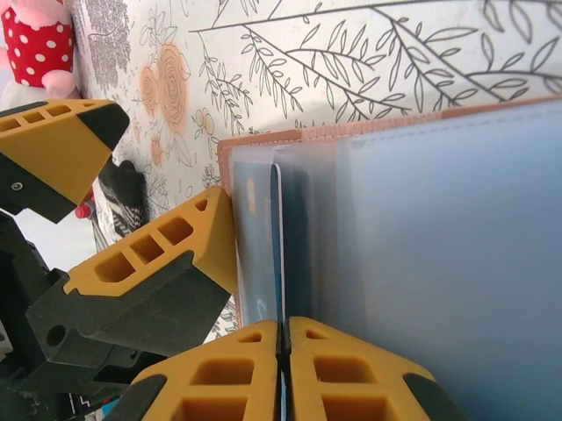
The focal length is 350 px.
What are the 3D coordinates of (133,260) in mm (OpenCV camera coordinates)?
(-48, 17, 112)

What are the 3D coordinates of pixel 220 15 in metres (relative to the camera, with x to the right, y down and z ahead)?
(-0.023, -0.075, 0.132)

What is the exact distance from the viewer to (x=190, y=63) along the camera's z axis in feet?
0.531

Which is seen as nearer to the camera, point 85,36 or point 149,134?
point 149,134

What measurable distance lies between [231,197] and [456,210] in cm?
9.4

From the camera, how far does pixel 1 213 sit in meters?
0.168

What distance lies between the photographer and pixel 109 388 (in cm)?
12.4

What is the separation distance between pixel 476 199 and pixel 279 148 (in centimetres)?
6.1

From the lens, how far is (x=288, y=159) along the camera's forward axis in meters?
0.102

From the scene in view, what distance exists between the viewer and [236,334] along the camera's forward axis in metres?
0.080

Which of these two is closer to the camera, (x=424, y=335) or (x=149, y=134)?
(x=424, y=335)

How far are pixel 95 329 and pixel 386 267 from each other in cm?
8.1

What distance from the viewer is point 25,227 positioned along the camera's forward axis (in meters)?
0.557

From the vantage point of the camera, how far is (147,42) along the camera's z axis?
0.671 ft

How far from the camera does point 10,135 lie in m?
0.160

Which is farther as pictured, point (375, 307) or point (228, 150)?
point (228, 150)

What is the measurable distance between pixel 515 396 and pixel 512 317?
0.052 feet
